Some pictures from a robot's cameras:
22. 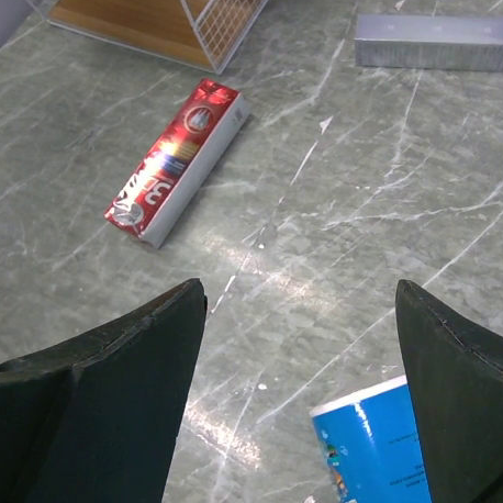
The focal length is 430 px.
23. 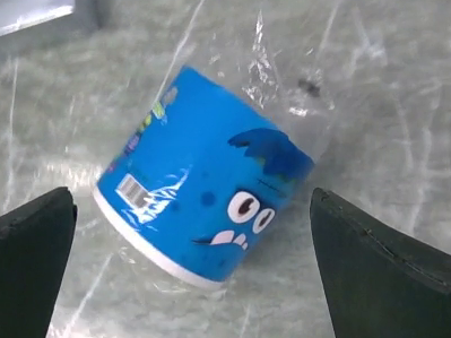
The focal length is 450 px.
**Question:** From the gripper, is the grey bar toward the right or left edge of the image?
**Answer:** left

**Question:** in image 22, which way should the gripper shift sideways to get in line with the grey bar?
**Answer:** right

